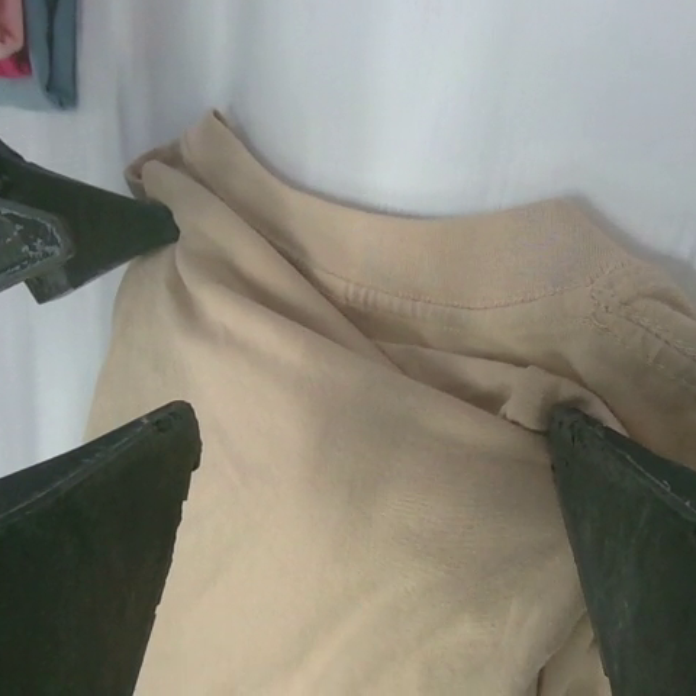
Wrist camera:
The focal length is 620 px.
is it lined up with the collar near (x=490, y=274) within 0.016 metres or not
Answer yes or no.
No.

How far is it, along the gripper's heading, from the fingertips to the collar near (x=490, y=274)?
0.033 metres ahead.

